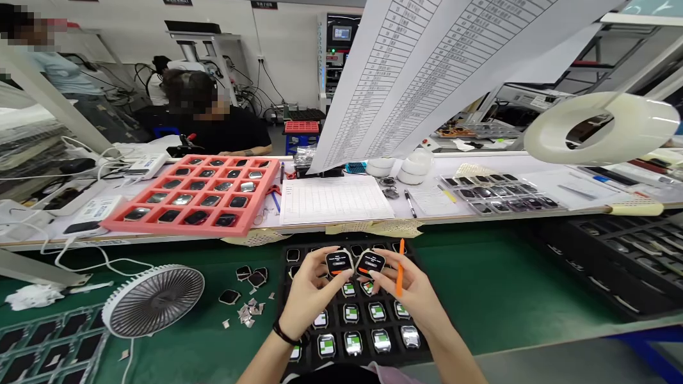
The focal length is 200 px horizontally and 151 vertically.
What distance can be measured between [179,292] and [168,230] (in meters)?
0.20

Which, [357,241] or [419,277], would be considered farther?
[357,241]

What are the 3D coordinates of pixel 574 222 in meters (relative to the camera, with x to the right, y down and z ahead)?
(0.819, 0.140, 0.763)

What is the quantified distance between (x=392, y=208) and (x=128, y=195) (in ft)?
2.32

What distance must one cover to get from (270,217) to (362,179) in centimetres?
33.4

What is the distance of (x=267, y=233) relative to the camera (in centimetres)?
52.8

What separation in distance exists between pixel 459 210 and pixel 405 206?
0.15 metres

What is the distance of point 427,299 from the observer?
26.8 centimetres

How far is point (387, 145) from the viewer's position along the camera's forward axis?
32.4 centimetres

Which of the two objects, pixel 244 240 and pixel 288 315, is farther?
pixel 244 240

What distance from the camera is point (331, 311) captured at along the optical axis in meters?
0.55

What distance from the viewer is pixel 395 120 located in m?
0.28

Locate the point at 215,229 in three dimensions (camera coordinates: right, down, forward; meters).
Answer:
(-0.284, 0.111, 0.453)

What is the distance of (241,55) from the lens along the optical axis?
2270 millimetres

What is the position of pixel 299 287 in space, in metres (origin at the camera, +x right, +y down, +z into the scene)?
(-0.056, 0.166, 0.275)

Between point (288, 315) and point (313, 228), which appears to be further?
point (313, 228)

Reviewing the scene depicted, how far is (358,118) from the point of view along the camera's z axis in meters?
0.23

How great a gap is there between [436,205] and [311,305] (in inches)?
19.17

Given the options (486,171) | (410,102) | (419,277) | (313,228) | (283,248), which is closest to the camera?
(410,102)

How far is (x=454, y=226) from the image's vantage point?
764 mm

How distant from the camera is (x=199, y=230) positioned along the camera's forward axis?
448 mm

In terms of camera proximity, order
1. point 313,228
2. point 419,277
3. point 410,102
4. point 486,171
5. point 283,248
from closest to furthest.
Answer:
1. point 410,102
2. point 419,277
3. point 313,228
4. point 283,248
5. point 486,171

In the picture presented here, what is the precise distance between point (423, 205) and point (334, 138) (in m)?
0.47
